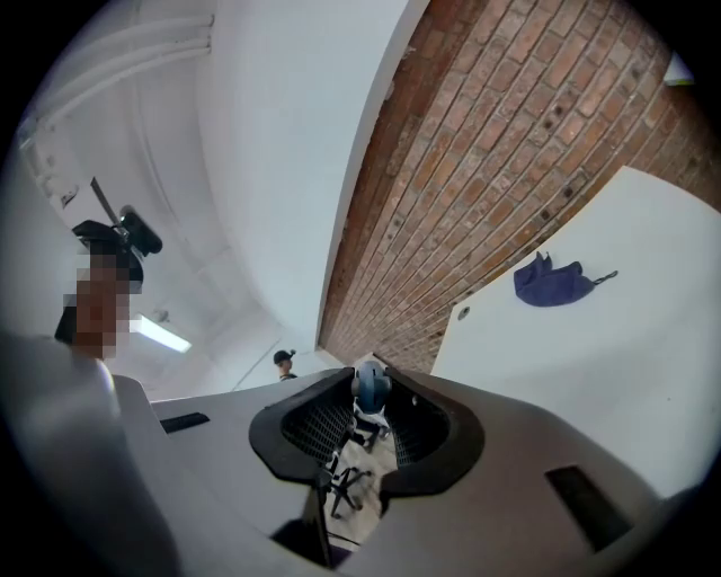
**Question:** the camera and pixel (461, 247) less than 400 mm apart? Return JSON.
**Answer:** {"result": false}

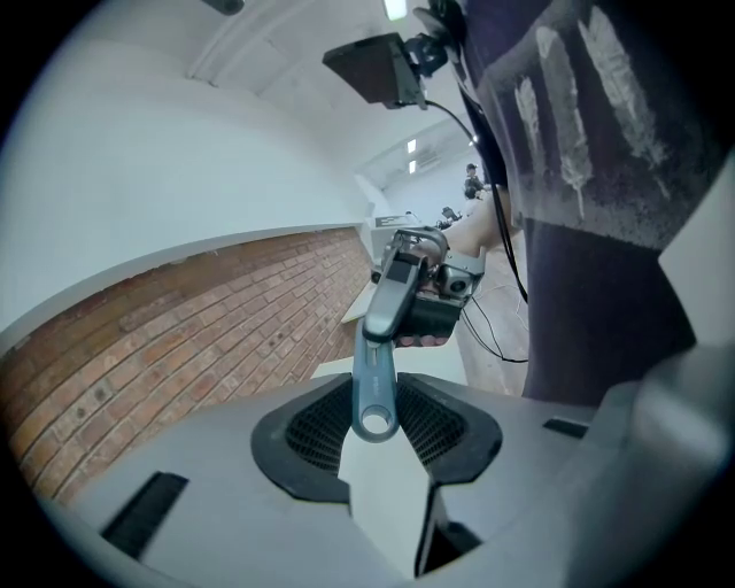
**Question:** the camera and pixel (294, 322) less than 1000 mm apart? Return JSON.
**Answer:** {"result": true}

